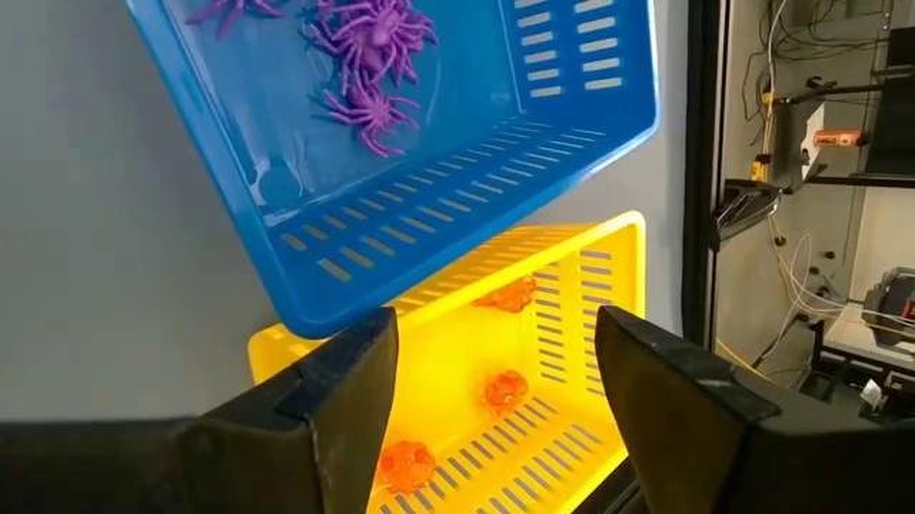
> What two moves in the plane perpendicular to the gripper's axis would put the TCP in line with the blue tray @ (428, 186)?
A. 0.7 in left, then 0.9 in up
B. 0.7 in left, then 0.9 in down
A
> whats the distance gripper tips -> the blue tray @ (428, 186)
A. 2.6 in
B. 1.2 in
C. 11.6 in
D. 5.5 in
A
